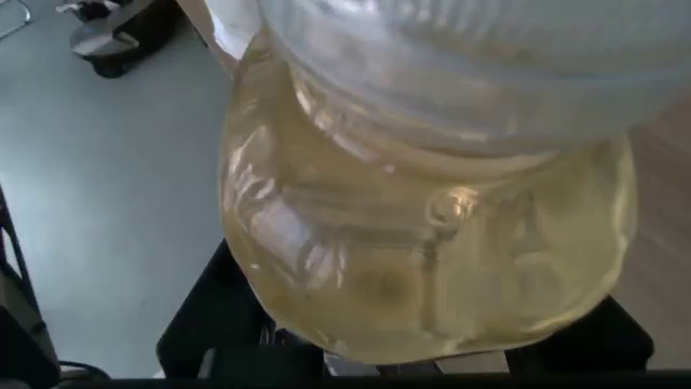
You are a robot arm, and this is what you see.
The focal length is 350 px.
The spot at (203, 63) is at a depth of 179.3 centimetres.
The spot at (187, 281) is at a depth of 128.1 centimetres.
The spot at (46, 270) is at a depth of 142.1 centimetres.
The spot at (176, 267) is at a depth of 131.8 centimetres.
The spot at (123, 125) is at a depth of 170.1 centimetres.
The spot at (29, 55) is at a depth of 214.3 centimetres.
